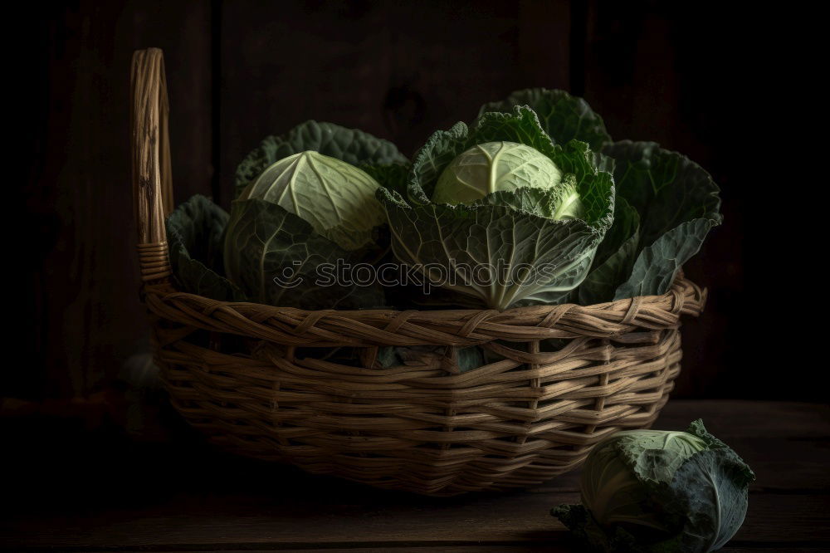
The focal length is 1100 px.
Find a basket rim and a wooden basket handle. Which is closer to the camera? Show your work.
Basket rim: at (426, 323), depth ~ 80.3 cm
Wooden basket handle: at (151, 161), depth ~ 90.0 cm
Depths: 80.3 < 90.0
Answer: basket rim
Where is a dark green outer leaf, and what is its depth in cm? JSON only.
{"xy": [319, 143], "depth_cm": 105.3}
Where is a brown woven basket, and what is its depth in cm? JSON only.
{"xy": [402, 402], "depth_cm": 82.0}
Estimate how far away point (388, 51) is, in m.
1.206
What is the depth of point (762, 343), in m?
1.252
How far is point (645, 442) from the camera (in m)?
0.800
